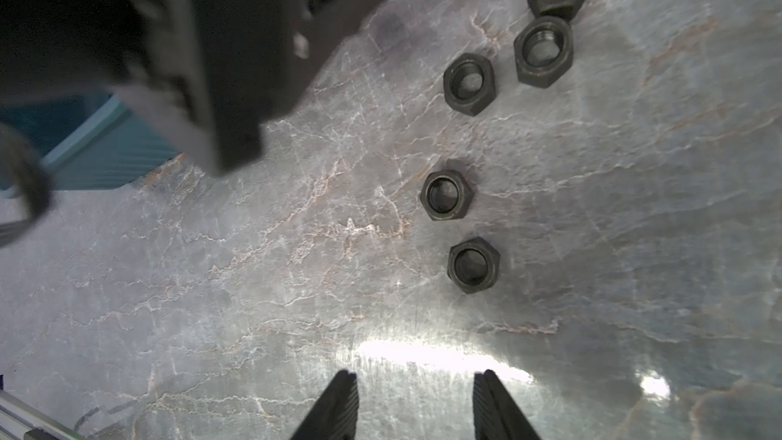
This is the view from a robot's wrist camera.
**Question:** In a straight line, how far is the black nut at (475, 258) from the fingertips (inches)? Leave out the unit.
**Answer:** 2.3

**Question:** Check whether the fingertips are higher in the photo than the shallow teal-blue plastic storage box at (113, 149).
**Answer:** no

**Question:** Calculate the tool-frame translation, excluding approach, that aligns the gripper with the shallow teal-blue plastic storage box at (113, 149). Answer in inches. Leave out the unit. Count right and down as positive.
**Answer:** -7.1, -1.8

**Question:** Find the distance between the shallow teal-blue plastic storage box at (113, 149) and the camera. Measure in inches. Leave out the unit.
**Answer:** 6.9

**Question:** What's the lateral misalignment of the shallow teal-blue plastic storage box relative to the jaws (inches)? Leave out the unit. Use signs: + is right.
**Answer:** -7.1

